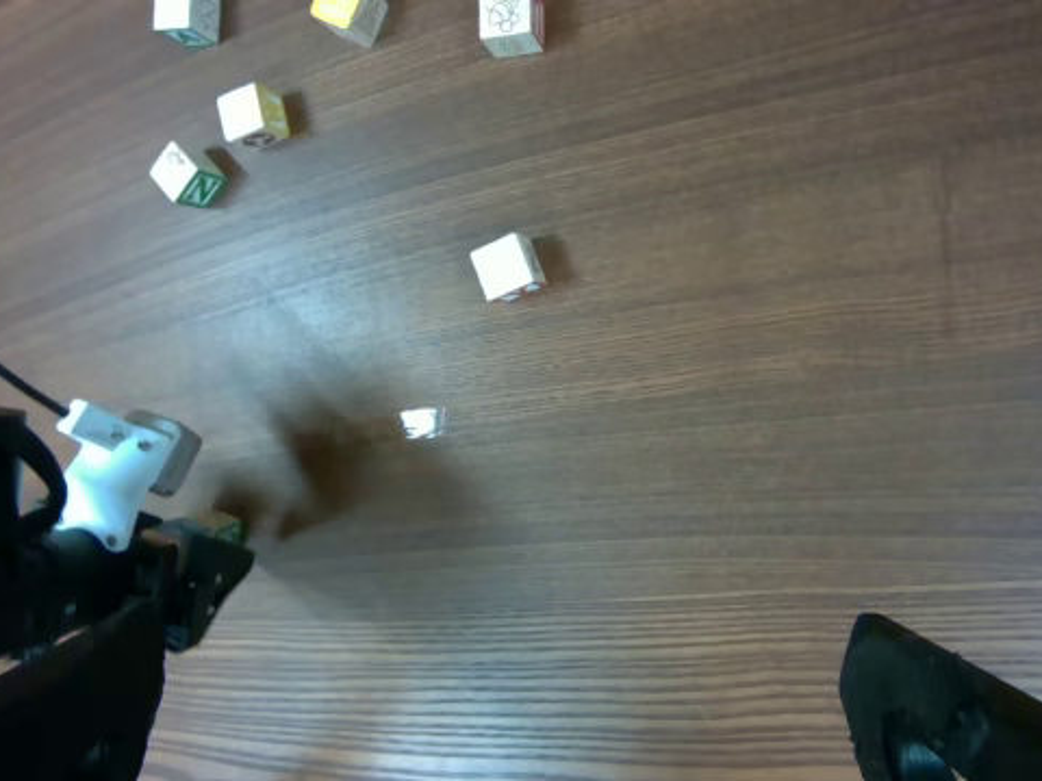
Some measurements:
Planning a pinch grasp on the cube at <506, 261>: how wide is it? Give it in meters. roughly 0.035 meters
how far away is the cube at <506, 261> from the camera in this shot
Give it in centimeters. 40.3 centimeters.
